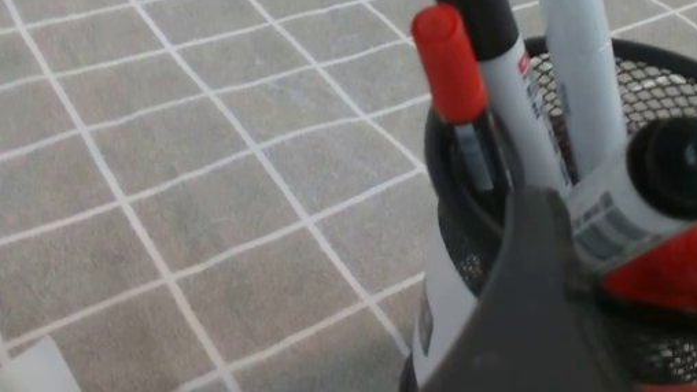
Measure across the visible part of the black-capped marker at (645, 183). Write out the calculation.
Actual span ≈ 1.4 cm
Opposite edges: (626, 149), (674, 234)
Span in the image = √((674 - 626)² + (234 - 149)²) = 98 px
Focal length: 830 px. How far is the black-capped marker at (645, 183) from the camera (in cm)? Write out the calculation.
Distance from the camera = focal length × actual span / span in the image = 830 × 1.4 / 98 = 11.9 cm
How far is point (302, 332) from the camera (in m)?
0.246
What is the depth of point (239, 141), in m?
0.310
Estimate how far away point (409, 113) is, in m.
0.337
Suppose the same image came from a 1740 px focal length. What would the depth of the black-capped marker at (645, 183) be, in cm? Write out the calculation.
Distance from the camera = focal length × actual span / span in the image = 1740 × 1.4 / 98 = 24.9 cm
